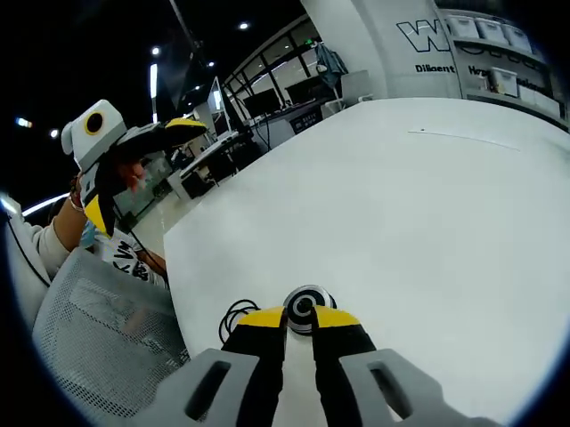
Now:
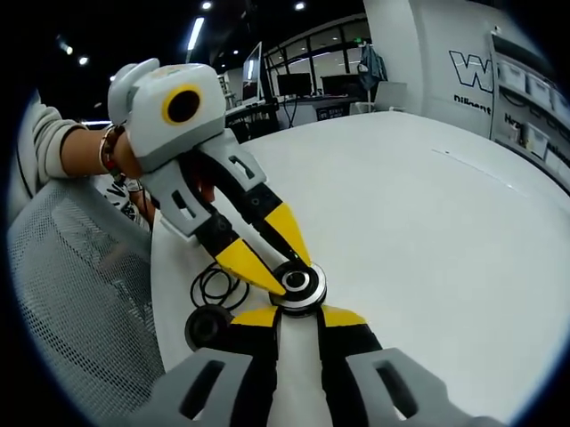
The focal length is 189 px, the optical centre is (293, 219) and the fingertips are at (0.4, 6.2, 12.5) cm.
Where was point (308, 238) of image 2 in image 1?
[308, 258]
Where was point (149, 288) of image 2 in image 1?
[180, 338]
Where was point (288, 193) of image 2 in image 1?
[279, 219]
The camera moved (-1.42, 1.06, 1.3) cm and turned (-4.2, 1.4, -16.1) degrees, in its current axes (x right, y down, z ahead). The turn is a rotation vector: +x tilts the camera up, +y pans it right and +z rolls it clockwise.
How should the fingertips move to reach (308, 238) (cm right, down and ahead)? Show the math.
In image 1: (308, 258)
Lens distortion: small
Without the rotation = (308, 258) rotated by (4.2, -1.4, 16.1) degrees = (294, 246)
Parallax in x = 294 - 308 = -14 px
Pixels from centre = 294 - 293 = 1 px
Depth = (focal length * move right - pixels from centre * move ahead) / parallax = (189 * (-1.42) - 1 * 1.3) / (-14) = (-268.38 - 1.3) / (-14) = -269.68 / (-14) = 19.3 cm
Right of the camera = (x - centre x) * depth / focal length = (308 - 293) * 19.3 / 189 = 1.5 cm
Down from the camera = (y - centre y) * depth / focal length = (238 - 219) * 19.3 / 189 = 1.9 cm
From the fingertips = (right, down, depth) - fingertips = (1.5, 1.9, 19.3) - (0.4, 6.2, 12.5) = (1.1, -4.3, 6.8) cm
Between the fingers? no
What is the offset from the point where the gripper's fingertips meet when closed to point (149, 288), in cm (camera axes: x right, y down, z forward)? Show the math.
In image 1: (180, 338)
Lens distortion: too large to triangulate
Estimated depth: about 18.0 cm
Right of the camera: about -18.6 cm
Down from the camera: about 8.9 cm
From the fingertips = (right, down, depth) - fingertips = (-18.6, 8.9, 18.0) - (0.4, 6.2, 12.5) = (-19.0, 2.7, 5.5) cm
Between the fingers? no
